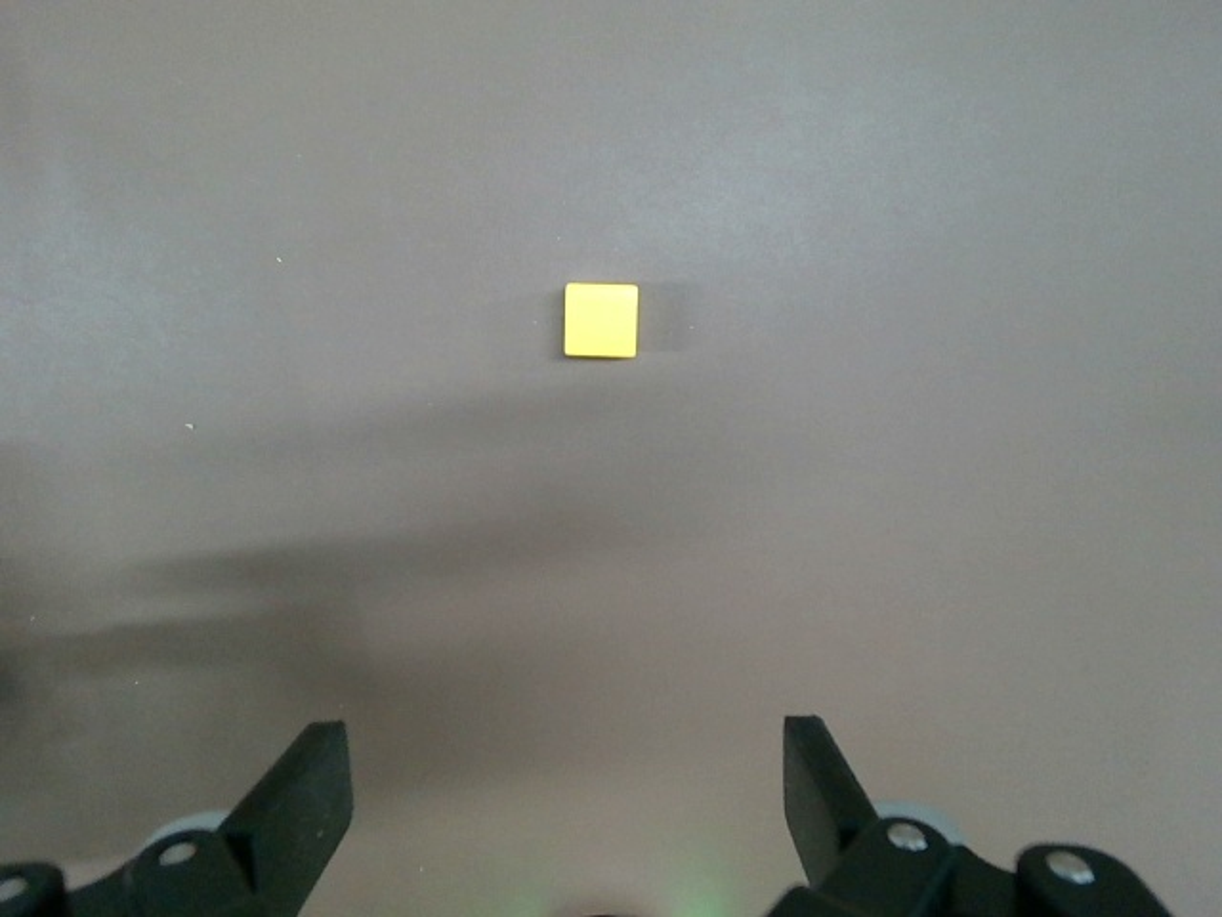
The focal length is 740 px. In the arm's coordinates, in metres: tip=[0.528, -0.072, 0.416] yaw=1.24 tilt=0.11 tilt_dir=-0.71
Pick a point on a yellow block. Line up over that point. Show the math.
Yellow block: at (602, 319)
Where the gripper would land: (618, 420)
Offset right in the picture ~ -0.010 m
Offset up in the picture ~ 0.078 m
Picture right, in the arm's axes = (cos(yaw), sin(yaw)) = (cos(1.24), sin(1.24)) = (0.325, 0.946)
Picture up, in the arm's axes = (-sin(yaw), cos(yaw)) = (-0.946, 0.325)
Move = offset right * picture right + offset up * picture up = -0.010 * (0.325, 0.946) + 0.078 * (-0.946, 0.325) = (-0.077, 0.016) m
Target = tip + move = (0.528, -0.072) + (-0.077, 0.016) = (0.451, -0.056) m
Distance to move = sqrt((-0.077)**2 + 0.016**2) = 0.079 m
Already lined up (within 0.02 m)? 0.079 >= 0.02, so no
